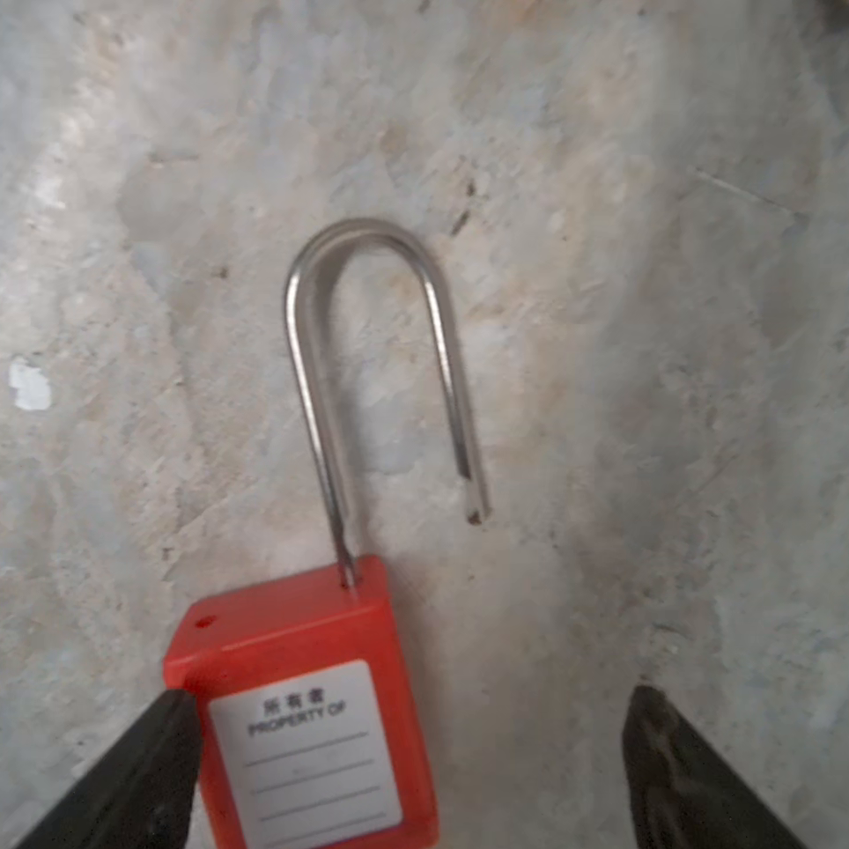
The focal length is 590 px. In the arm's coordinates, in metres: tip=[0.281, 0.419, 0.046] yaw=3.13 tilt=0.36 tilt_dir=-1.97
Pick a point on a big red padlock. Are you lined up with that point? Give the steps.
Big red padlock: pixel (287, 651)
Spot straight below the gripper: (382, 698)
Error right in the picture ≈ -0.015 m
Error up in the picture ≈ 0.009 m
Picture right, in the arm's axes = (cos(yaw), sin(yaw)) = (cos(3.13), sin(3.13)) = (-1.000, 0.012)
Picture up, in the arm's axes = (-sin(yaw), cos(yaw)) = (-0.012, -1.000)
Move = error right · picture right + error up · picture up = -0.015 · (-1.000, 0.012) + 0.009 · (-0.012, -1.000) = (0.015, -0.009) m
Target = tip + move = (0.281, 0.419) + (0.015, -0.009) = (0.296, 0.410) m
Length of the move = √(0.015² + (-0.009)²) = 0.017 m
Lined up (within 0.02 m)? 0.017 < 0.02, so yes
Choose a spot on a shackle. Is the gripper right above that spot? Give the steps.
Shackle: pixel (351, 232)
Spot straight below the gripper: (382, 698)
Error right in the picture ≈ -0.003 m
Error up in the picture ≈ 0.074 m
Picture right, in the arm's axes = (cos(yaw), sin(yaw)) = (cos(3.13), sin(3.13)) = (-1.000, 0.012)
Picture up, in the arm's axes = (-sin(yaw), cos(yaw)) = (-0.012, -1.000)
Move = error right · picture right + error up · picture up = -0.003 · (-1.000, 0.012) + 0.074 · (-0.012, -1.000) = (0.002, -0.074) m
Target = tip + move = (0.281, 0.419) + (0.002, -0.074) = (0.283, 0.345) m
Length of the move = √(0.002² + (-0.074)²) = 0.074 m
Lined up (within 0.02 m)? 0.074 ≥ 0.02, so no
